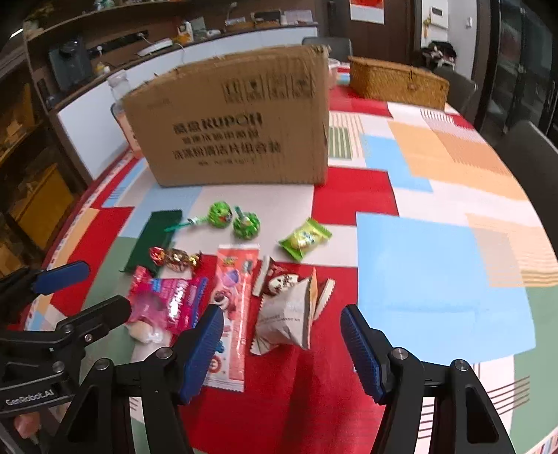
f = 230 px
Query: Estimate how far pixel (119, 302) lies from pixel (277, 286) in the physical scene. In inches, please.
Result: I get 4.5 in.
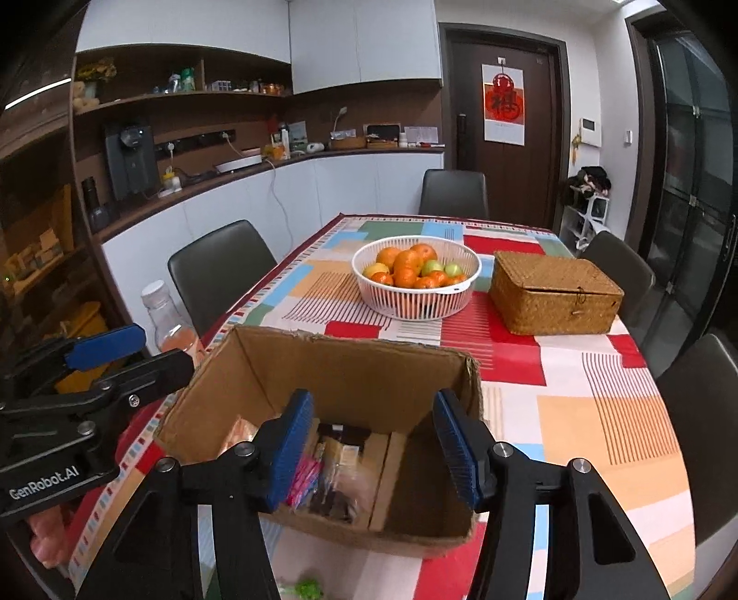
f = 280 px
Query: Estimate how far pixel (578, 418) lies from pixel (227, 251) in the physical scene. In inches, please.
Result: I get 38.8 in.
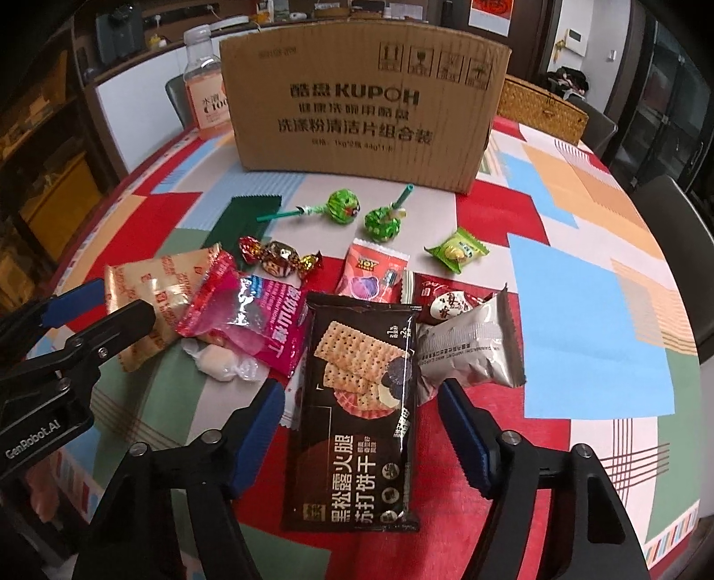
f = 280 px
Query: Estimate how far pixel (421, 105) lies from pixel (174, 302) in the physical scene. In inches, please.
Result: I get 8.5 in.
